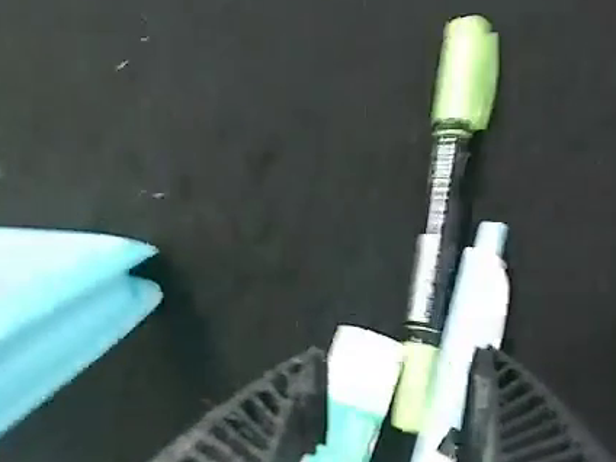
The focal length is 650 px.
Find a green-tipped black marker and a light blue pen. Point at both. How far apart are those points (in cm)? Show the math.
Green-tipped black marker: at (468, 70), depth ≈ 20.5 cm
Light blue pen: at (474, 327), depth ≈ 18.7 cm
Difference across the image ≈ 7.9 cm
Depth difference = 20.5 − 18.7 = 1.8 cm
Total distance = √(difference across the image² + depth difference²) = √(7.9² + 1.8²) = 8.1 cm
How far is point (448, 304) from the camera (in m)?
0.20
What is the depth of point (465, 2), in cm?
23.3
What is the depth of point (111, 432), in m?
0.20
